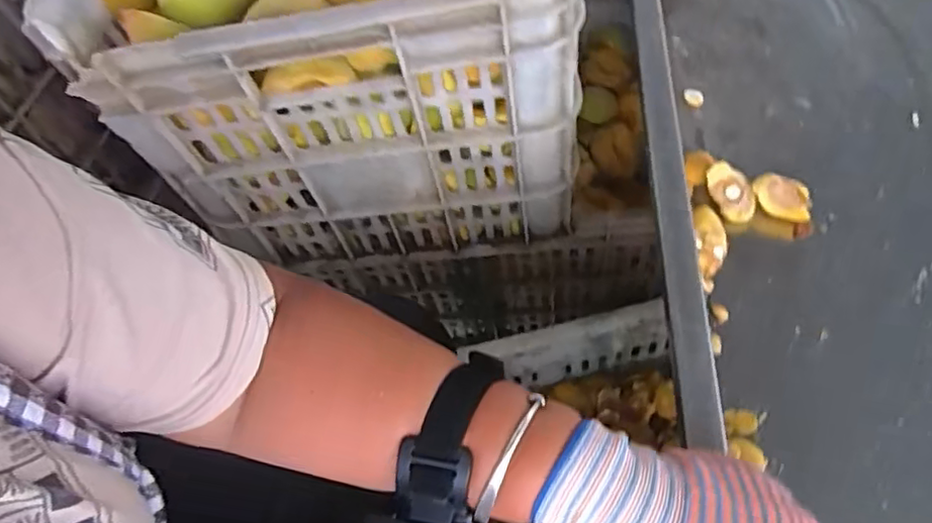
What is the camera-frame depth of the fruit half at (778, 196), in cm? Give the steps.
Opposite edges: (755, 200), (811, 200)
Physical span across the view ≈ 4.2 cm
Span in the image = 811 - 755 = 56 px
Focal length ≈ 620 px
Depth = focal length · physical span / span in the image = 620 · 4.2 / 56 = 46.5 cm
